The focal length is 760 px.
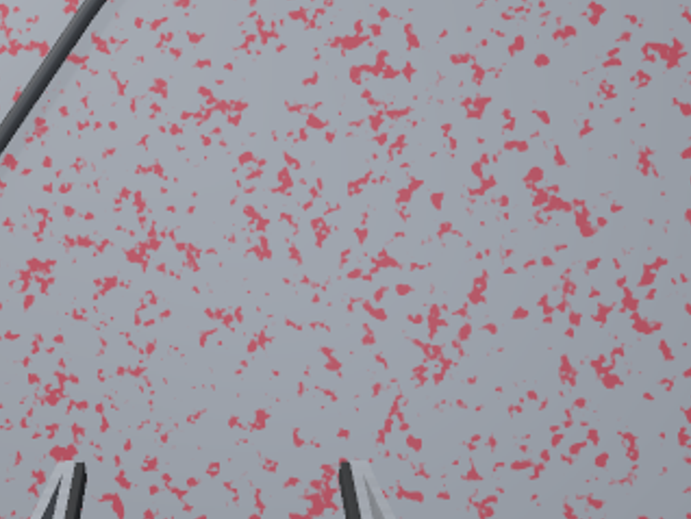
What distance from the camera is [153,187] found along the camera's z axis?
0.19 m

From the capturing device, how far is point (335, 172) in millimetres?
187

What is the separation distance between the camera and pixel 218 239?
0.19 meters

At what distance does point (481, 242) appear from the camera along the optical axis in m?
0.19

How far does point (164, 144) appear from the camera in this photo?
18.7 centimetres

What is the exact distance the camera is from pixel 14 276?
186 mm

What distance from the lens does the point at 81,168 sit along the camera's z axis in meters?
0.19

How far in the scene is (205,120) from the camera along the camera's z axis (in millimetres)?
187
